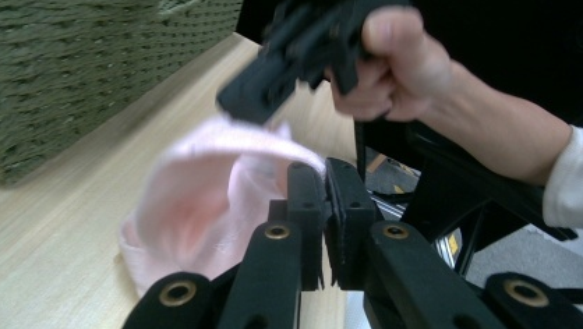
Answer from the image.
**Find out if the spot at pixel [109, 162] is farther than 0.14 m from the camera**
Yes.

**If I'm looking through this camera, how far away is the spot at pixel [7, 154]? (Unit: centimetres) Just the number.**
16.5

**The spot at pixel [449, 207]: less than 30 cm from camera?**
No.

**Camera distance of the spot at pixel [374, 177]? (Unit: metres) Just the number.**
1.532

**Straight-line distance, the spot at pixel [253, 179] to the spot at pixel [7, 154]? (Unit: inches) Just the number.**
5.8

